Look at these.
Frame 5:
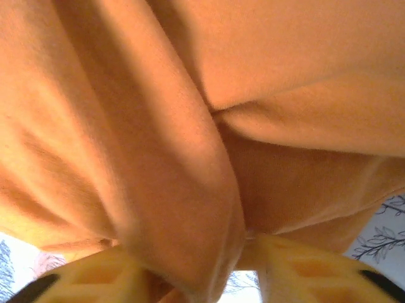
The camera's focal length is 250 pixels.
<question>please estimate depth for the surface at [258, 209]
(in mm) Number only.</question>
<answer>93</answer>
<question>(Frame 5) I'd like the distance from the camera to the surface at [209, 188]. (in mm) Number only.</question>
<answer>77</answer>
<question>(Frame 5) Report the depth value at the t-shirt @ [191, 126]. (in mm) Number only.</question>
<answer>73</answer>
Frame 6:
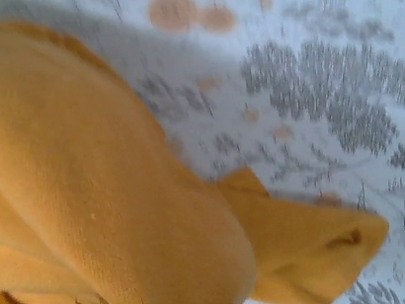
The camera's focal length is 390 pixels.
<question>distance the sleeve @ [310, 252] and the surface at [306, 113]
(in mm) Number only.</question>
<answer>119</answer>
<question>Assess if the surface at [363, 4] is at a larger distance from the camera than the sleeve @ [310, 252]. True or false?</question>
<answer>True.</answer>
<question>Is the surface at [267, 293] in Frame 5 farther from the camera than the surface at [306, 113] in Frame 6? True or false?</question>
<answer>False.</answer>
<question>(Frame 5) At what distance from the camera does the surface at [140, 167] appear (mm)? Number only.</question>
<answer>72</answer>
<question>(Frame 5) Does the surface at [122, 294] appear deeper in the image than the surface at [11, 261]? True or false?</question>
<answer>False.</answer>
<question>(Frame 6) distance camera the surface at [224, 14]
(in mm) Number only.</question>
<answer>358</answer>
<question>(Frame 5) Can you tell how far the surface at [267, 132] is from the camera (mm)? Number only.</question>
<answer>82</answer>
